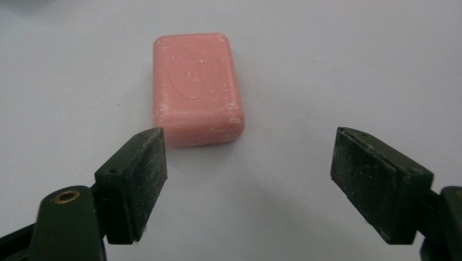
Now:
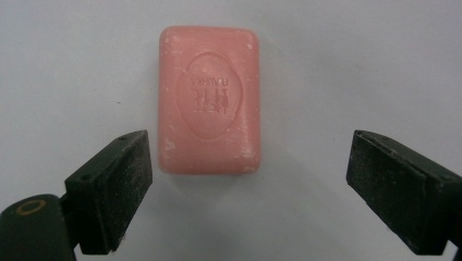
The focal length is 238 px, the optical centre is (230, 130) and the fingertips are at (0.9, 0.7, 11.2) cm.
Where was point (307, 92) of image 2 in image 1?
[277, 82]
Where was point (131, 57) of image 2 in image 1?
[129, 73]
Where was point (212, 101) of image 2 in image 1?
[197, 74]
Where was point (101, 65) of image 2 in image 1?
[105, 81]
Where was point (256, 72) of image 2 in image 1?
[230, 55]
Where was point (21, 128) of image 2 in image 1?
[27, 133]
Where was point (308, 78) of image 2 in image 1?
[276, 73]
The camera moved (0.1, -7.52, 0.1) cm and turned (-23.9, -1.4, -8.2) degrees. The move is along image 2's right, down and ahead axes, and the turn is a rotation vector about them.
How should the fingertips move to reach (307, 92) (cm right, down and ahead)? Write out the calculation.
In image 1: (277, 82)
Lens distortion: small
Without the rotation = (277, 82) rotated by (23.9, 1.4, 8.2) degrees = (309, -29)
Parallax in y = -29 - 92 = -121 px
Pixels from centre = -29 - 130 = -159 px
Depth = (focal length * move down - pixels from centre * move ahead) / parallax = (238 * (-7.52) - (-159) * 0.1) / (-121) = (-1789.76 - (-15.9)) / (-121) = -1773.86 / (-121) = 14.7 cm
Right of the camera = (x - centre x) * depth / focal length = (307 - 230) * 14.7 / 238 = 4.8 cm
Down from the camera = (y - centre y) * depth / focal length = (92 - 130) * 14.7 / 238 = -2.3 cm
From the fingertips = (right, down, depth) - fingertips = (4.8, -2.3, 14.7) - (0.9, 0.7, 11.2) = (3.9, -3.0, 3.5) cm
Is that point where the fingertips would close? no
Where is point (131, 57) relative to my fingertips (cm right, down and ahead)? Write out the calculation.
In image 1: (129, 73)
Lens distortion: small
Without the rotation = (129, 73) rotated by (23.9, 1.4, 8.2) degrees = (132, -69)
Parallax in y = -69 - 57 = -126 px
Pixels from centre = -69 - 130 = -199 px
Depth = (focal length * move down - pixels from centre * move ahead) / parallax = (238 * (-7.52) - (-199) * 0.1) / (-126) = (-1789.76 - (-19.9)) / (-126) = -1769.86 / (-126) = 14.0 cm
Right of the camera = (x - centre x) * depth / focal length = (131 - 230) * 14.0 / 238 = -5.8 cm
Down from the camera = (y - centre y) * depth / focal length = (57 - 130) * 14.0 / 238 = -4.3 cm
From the fingertips = (right, down, depth) - fingertips = (-5.8, -4.3, 14.0) - (0.9, 0.7, 11.2) = (-6.7, -5.0, 2.8) cm
Is that point where the fingertips would close? no
